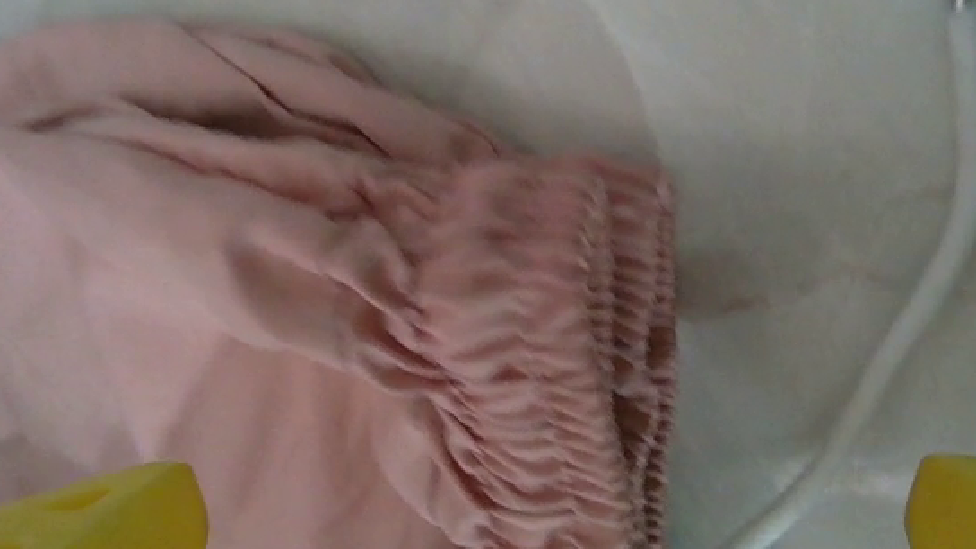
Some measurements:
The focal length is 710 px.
If the image is read out row by row starting from the top, is the gathered waistband located at [551, 393] reached after the white drawstring located at [914, 309]? Yes
Is the white drawstring located at [914, 309]'s center x pixel coordinate less than the gathered waistband located at [551, 393]'s? No
Suppose a fan blew on the white drawstring located at [914, 309] from the side that faces the centre of the picture. Which way would it get pushed, right or left? Right
